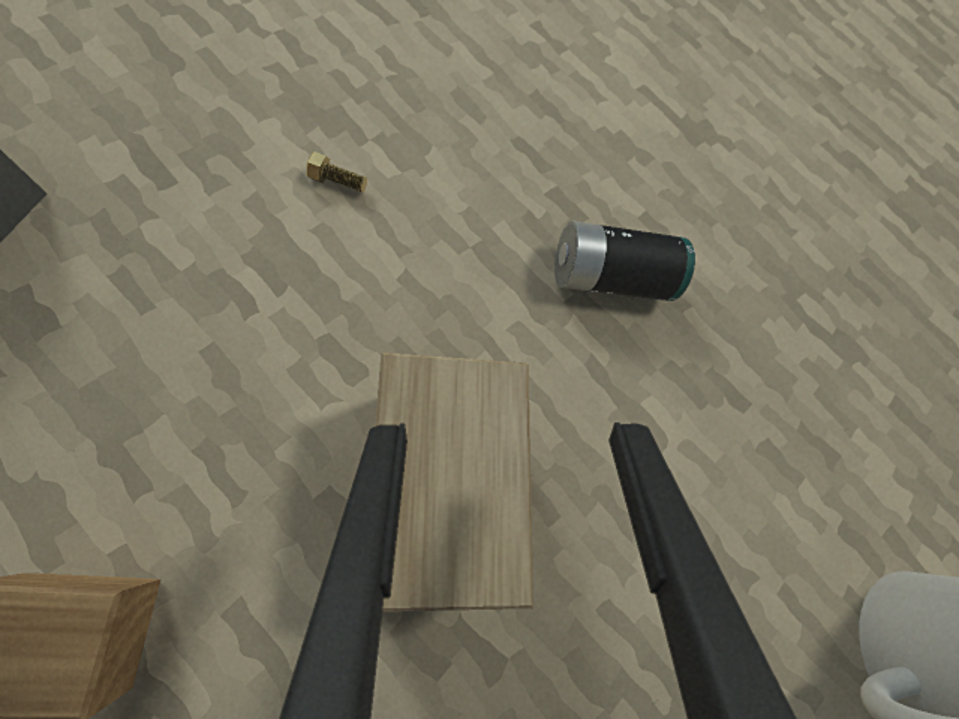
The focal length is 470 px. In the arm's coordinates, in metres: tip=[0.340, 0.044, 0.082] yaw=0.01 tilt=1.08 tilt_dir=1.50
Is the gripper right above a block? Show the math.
Block: pixel (460, 483)
Where the gripper would land if lowered vertically: (472, 455)
Error right in the image: about -0.003 m
Error up in the image: about -0.009 m
Image right, in the arm's axes = (cos(yaw), sin(yaw)) = (cos(0.01), sin(0.01)) = (1.000, 0.010)
Image up, in the arm's axes = (-sin(yaw), cos(yaw)) = (-0.010, 1.000)
Move = error right * image right + error up * image up = -0.003 * (1.000, 0.010) + (-0.009) * (-0.010, 1.000) = (-0.003, -0.009) m
New position = tip + move = (0.340, 0.044) + (-0.003, -0.009) = (0.337, 0.035) m
Distance to move = sqrt((-0.003)^2 + (-0.009)^2) = 0.009 m
Lined up (within 0.02 m)? 0.009 < 0.02, so yes
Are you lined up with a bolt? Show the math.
Bolt: pixel (331, 173)
Where the gripper would land if lowered vertically: (472, 455)
Error right in the image: about -0.061 m
Error up in the image: about 0.144 m
Image right, in the arm's axes = (cos(yaw), sin(yaw)) = (cos(0.01), sin(0.01)) = (1.000, 0.010)
Image up, in the arm's axes = (-sin(yaw), cos(yaw)) = (-0.010, 1.000)
Move = error right * image right + error up * image up = -0.061 * (1.000, 0.010) + 0.144 * (-0.010, 1.000) = (-0.062, 0.143) m
New position = tip + move = (0.340, 0.044) + (-0.062, 0.143) = (0.278, 0.187) m
Distance to move = sqrt((-0.062)^2 + 0.143^2) = 0.156 m
Lined up (within 0.02 m)? 0.156 >= 0.02, so no
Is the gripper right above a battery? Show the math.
Battery: pixel (624, 261)
Where the gripper would land if lowered vertically: (472, 455)
Error right in the image: about 0.080 m
Error up in the image: about 0.095 m
Image right, in the arm's axes = (cos(yaw), sin(yaw)) = (cos(0.01), sin(0.01)) = (1.000, 0.010)
Image up, in the arm's axes = (-sin(yaw), cos(yaw)) = (-0.010, 1.000)
Move = error right * image right + error up * image up = 0.080 * (1.000, 0.010) + 0.095 * (-0.010, 1.000) = (0.079, 0.096) m
New position = tip + move = (0.340, 0.044) + (0.079, 0.096) = (0.419, 0.140) m
Distance to move = sqrt(0.079^2 + 0.096^2) = 0.124 m
Lined up (within 0.02 m)? 0.124 >= 0.02, so no
